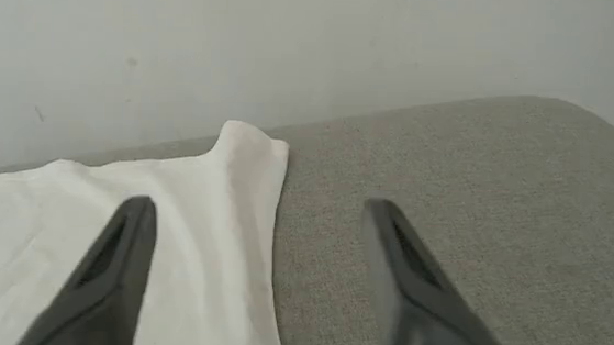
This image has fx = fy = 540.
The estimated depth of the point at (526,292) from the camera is 31.7 centimeters.
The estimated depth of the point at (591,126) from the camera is 49.3 centimeters.
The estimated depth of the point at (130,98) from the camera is 61.2 centimeters.
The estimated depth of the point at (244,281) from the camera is 30.6 centimeters.
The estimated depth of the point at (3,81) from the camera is 58.3 centimeters.
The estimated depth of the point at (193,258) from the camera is 33.7 centimeters.
